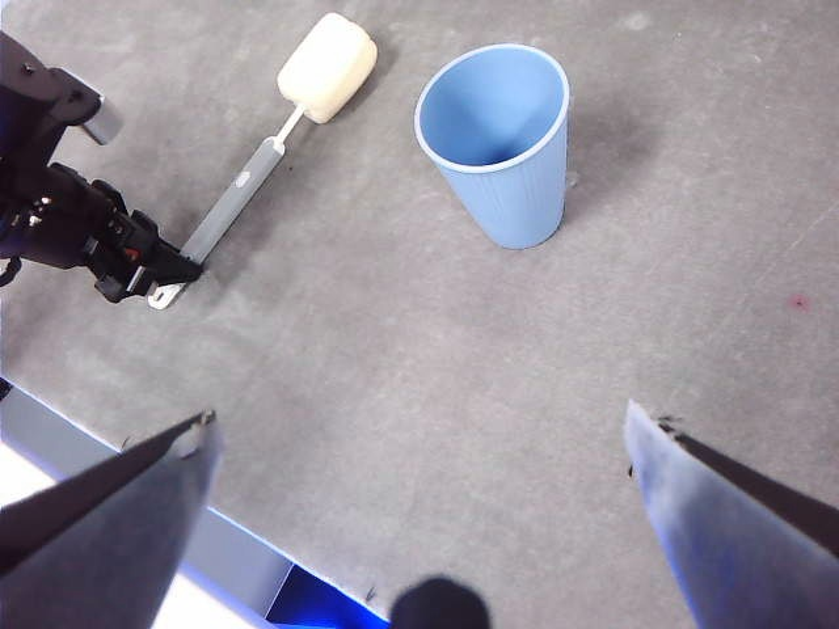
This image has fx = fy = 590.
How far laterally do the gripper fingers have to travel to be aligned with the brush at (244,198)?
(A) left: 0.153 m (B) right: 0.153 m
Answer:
A
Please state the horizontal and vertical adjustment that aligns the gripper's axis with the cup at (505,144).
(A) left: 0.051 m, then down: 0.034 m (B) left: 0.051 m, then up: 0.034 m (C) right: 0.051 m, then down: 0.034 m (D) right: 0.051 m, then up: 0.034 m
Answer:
D
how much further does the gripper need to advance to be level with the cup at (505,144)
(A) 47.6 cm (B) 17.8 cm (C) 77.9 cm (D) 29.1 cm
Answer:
D
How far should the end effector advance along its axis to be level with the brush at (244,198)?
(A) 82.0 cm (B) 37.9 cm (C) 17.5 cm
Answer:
B
